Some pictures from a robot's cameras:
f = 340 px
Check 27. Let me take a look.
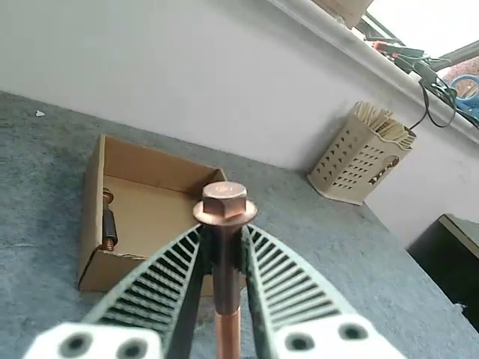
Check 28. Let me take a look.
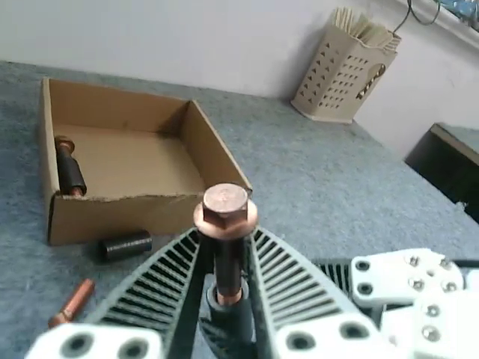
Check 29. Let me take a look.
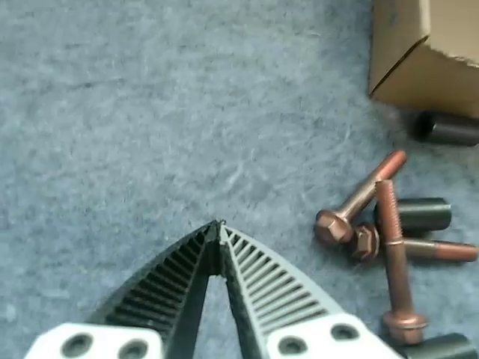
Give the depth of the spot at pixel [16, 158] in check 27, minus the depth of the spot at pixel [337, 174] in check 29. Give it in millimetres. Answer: 154
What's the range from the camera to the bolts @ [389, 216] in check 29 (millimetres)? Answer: 162
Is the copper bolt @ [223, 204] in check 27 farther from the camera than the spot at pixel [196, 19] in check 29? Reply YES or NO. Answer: NO.
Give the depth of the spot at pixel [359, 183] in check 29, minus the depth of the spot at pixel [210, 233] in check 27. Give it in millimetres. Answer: 78
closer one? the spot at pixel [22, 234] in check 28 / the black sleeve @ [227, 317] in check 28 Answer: black sleeve @ [227, 317] in check 28
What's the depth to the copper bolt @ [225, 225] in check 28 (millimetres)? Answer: 104
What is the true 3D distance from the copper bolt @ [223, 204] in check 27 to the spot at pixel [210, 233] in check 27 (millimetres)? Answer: 14
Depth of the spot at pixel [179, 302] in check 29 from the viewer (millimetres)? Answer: 91
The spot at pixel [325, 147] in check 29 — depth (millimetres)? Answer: 194
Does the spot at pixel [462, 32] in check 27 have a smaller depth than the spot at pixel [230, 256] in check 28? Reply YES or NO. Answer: NO.
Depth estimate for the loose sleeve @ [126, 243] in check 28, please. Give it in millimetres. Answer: 246
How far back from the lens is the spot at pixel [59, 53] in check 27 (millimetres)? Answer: 412
